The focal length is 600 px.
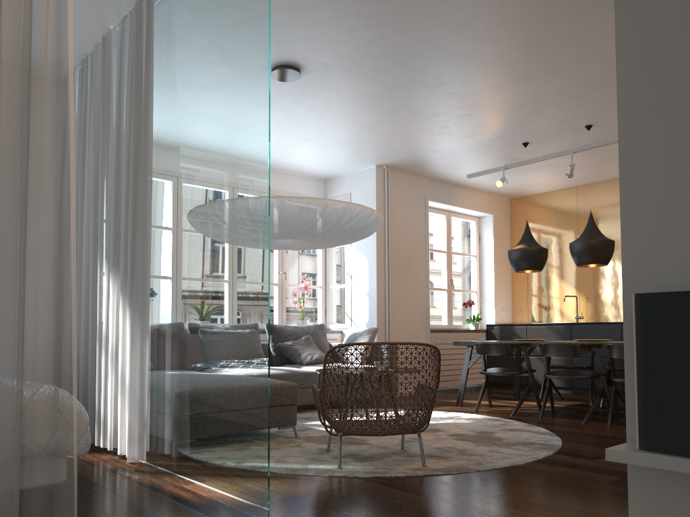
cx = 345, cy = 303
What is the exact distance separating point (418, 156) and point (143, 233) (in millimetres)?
4158

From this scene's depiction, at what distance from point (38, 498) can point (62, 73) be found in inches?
58.1

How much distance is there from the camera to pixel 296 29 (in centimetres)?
397

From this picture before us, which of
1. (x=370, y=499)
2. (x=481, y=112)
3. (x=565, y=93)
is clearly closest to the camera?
(x=370, y=499)

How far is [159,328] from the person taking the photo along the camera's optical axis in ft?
11.4

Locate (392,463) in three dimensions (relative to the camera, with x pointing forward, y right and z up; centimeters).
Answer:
(345, 28, -93)

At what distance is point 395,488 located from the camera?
2.94 meters

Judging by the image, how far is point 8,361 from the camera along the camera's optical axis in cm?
192

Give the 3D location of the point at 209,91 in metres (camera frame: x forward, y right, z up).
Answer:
(3.10, -0.71, 1.10)

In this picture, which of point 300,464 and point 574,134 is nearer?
point 300,464

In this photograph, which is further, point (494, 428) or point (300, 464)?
point (494, 428)

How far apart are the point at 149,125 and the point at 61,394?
76.8 inches

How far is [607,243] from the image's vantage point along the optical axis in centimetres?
560

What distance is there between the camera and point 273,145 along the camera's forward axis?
6.41 meters

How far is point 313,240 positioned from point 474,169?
3.69m

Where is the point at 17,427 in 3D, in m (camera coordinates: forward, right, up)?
(1.93, -1.06, -0.40)

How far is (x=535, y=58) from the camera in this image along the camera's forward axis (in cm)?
440

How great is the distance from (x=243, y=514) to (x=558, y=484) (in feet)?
5.19

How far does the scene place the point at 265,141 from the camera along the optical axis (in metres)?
2.69

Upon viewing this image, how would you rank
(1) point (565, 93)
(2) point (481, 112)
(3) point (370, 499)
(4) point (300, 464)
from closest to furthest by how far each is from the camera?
1. (3) point (370, 499)
2. (4) point (300, 464)
3. (1) point (565, 93)
4. (2) point (481, 112)

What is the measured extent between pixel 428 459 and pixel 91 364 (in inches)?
89.2

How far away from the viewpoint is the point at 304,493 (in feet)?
9.37
